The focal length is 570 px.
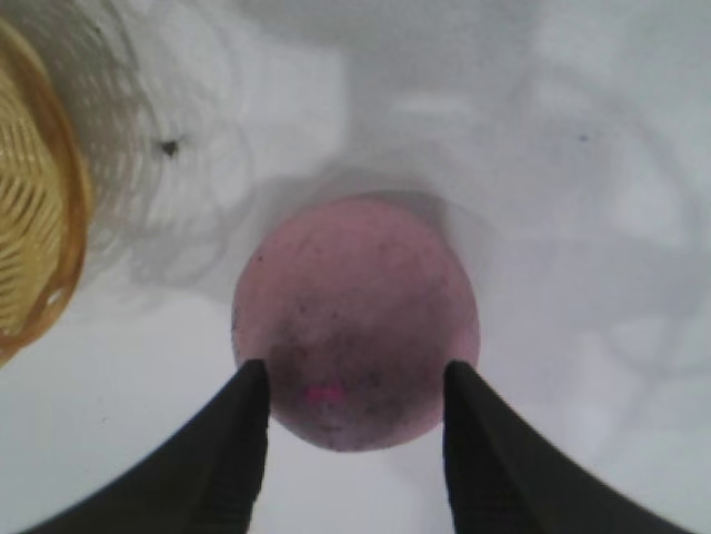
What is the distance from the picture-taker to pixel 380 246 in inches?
5.24

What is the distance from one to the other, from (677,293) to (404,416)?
0.095 m

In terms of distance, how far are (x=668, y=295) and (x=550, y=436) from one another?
0.059 meters

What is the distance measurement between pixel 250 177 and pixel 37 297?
0.066m

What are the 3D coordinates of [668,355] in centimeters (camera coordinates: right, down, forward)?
(9.4, 3.0, 17.5)

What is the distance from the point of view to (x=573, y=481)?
0.258 ft

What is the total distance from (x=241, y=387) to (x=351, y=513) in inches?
4.98

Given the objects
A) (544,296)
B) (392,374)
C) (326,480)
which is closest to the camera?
(392,374)

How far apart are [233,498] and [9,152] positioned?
0.115 metres

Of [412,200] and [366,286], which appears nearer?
[366,286]

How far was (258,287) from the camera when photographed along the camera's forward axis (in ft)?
0.454

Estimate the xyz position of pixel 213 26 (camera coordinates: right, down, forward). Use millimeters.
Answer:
(-39, -61, 153)

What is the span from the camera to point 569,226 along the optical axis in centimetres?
16.4

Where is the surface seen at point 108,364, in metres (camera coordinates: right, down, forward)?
(-0.085, 0.037, 0.194)

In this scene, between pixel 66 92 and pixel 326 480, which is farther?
pixel 326 480

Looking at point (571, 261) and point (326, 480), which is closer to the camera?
point (571, 261)

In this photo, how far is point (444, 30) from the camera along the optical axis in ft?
0.488

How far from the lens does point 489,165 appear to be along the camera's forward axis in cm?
16.0

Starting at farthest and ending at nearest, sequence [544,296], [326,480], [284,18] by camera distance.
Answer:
[326,480] → [544,296] → [284,18]

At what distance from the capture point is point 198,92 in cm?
16.0

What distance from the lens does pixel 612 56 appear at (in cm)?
14.7

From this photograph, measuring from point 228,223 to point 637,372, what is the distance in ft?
0.440

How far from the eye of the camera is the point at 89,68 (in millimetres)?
160
